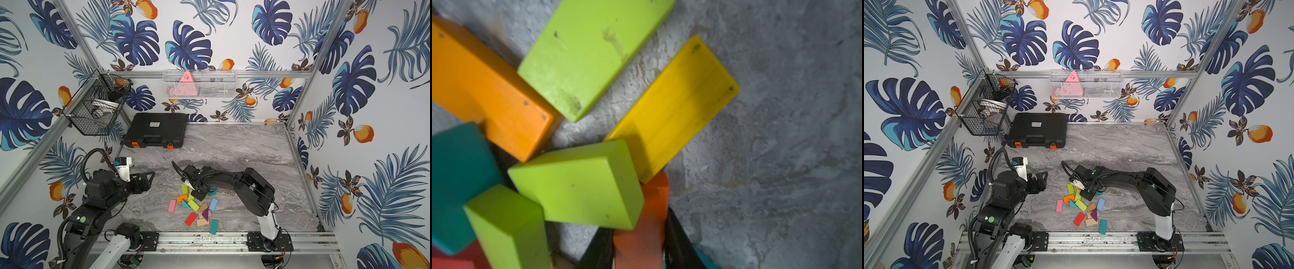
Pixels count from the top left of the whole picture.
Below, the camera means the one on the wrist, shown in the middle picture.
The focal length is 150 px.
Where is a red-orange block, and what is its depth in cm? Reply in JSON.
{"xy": [648, 198], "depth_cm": 7.8}
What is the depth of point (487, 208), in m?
0.07
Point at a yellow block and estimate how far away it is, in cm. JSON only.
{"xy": [674, 109], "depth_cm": 6.8}
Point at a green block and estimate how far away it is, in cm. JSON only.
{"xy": [580, 184], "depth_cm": 6.4}
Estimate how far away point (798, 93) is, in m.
0.08
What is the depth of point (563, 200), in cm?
7.0
